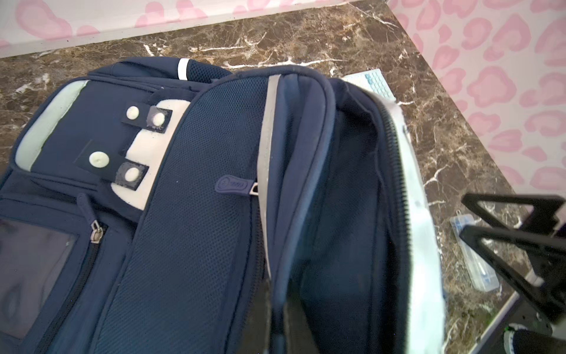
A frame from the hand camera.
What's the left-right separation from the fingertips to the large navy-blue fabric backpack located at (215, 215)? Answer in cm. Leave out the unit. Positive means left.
+4
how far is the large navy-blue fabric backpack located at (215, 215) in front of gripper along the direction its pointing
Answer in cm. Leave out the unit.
5
